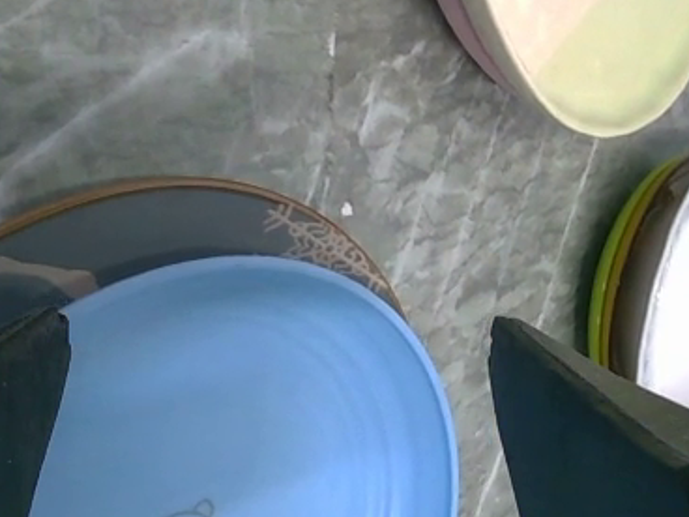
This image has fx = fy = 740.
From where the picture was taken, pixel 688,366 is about 41.1cm away.
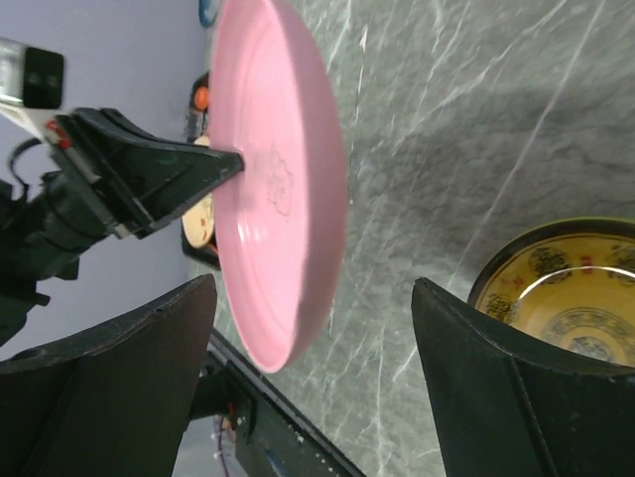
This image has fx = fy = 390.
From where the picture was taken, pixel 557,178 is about 23.8cm away.
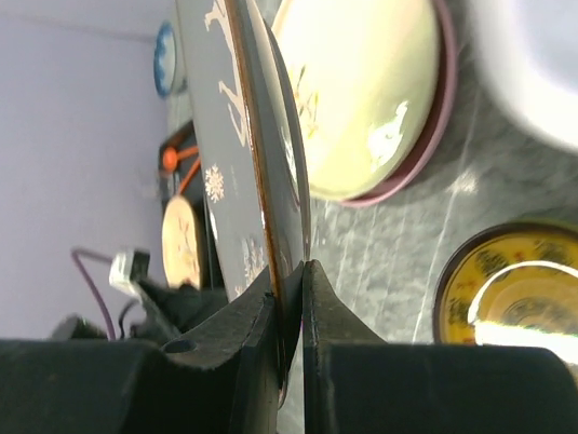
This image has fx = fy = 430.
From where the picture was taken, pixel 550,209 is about 25.1cm away.
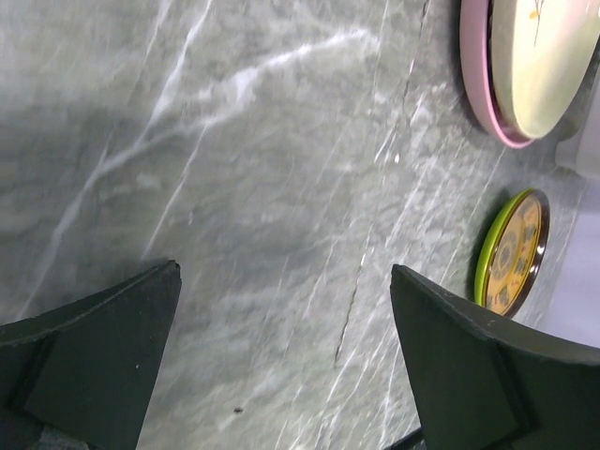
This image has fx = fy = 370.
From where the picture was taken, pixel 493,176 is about 34.6cm away.
